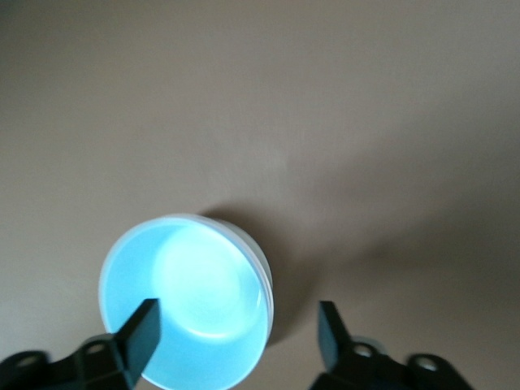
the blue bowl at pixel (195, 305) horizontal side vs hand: left
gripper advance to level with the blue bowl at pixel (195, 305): 8.5 cm
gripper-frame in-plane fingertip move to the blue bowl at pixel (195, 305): 4.2 cm to the left / 3.8 cm down
